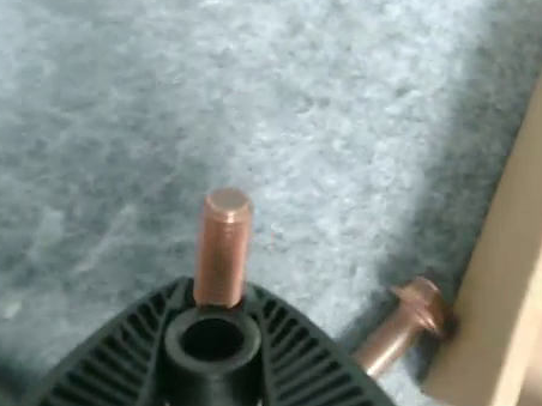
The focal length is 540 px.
[request] Is it more than 200 mm from the camera to the copper bolt at (223,228)?
[reply] no
[request] how far between the spot at pixel (119,73) and the spot at pixel (152,254)
Roughly is fine.
[reply] about 59 mm
[request] Tell me the distance between the camera and the cardboard box at (521,242). Roughly is fine.
[reply] about 143 mm
[request] the depth at the spot at pixel (347,316)? Roughly is fine.
[reply] about 164 mm
[request] which is nearer, the spot at pixel (152,254) or the spot at pixel (445,11)
[reply] the spot at pixel (152,254)
